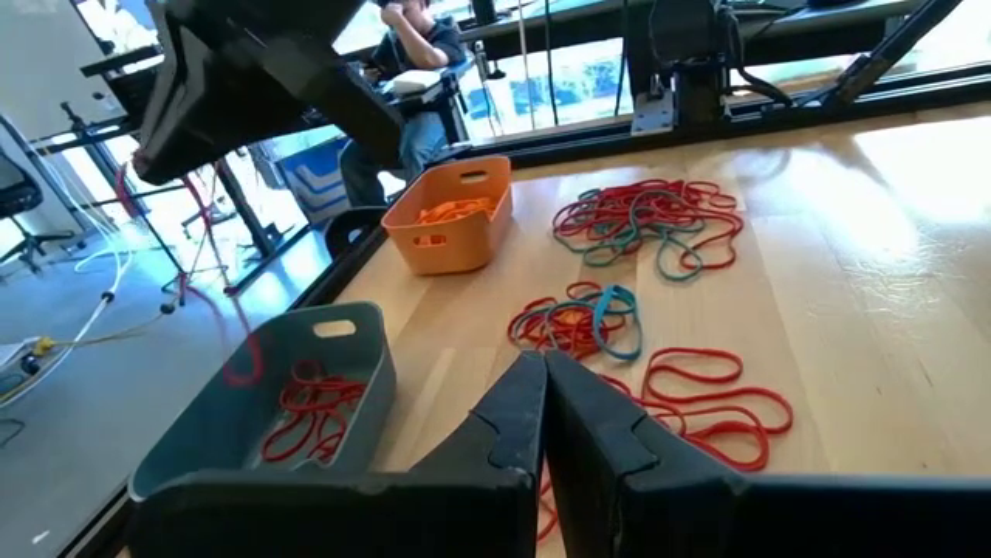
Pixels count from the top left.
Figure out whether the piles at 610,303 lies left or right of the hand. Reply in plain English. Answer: To line up with the piles at 610,303, the gripper must shift right.
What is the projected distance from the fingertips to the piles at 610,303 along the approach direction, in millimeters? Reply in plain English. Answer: To be level with the piles at 610,303, the gripper must still advance 254 millimeters.
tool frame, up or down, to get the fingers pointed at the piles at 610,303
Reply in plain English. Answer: For pointing at the piles at 610,303, the required vertical shift in the gripper frame is down.
